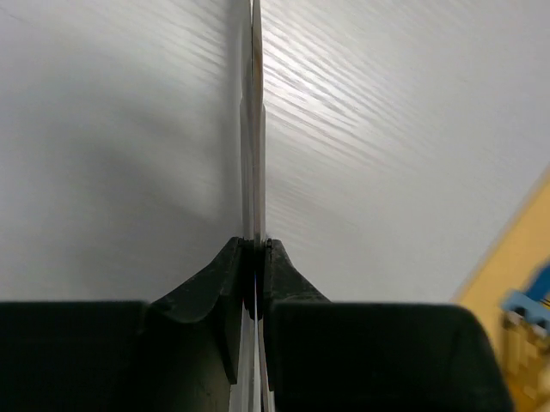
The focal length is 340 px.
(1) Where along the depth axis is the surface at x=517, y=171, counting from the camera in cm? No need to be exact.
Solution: Approximately 17 centimeters.
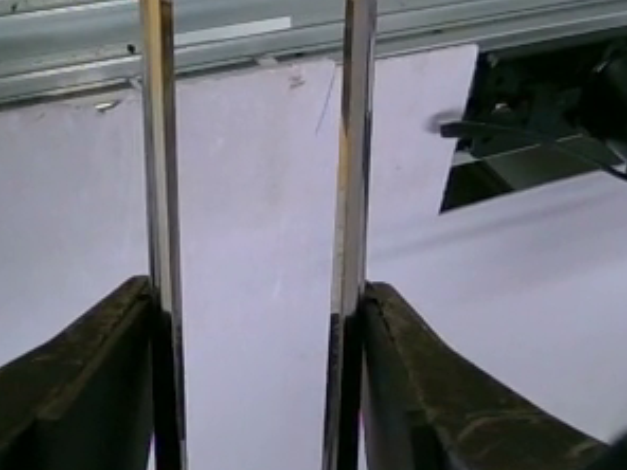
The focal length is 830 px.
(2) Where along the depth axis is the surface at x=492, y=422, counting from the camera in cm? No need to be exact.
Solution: Approximately 8 centimeters.
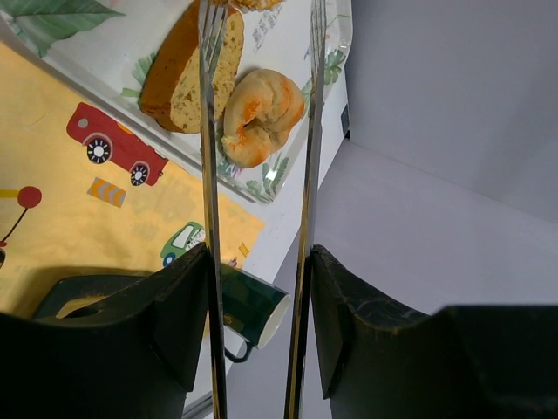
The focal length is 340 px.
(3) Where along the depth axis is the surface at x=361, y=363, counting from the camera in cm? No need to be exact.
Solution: Approximately 6 centimeters.
